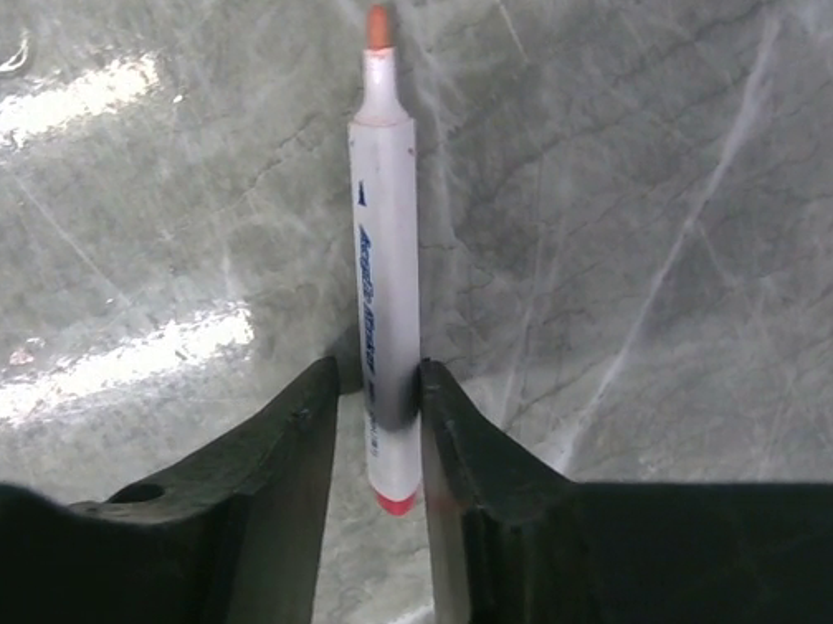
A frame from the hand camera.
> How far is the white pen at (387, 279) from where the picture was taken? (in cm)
13.1 cm
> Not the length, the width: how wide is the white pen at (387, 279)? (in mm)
12 mm
